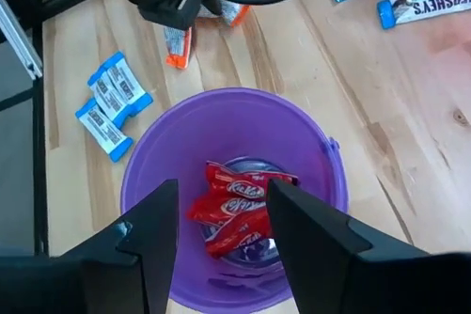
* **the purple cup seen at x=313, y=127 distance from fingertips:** 10 cm.
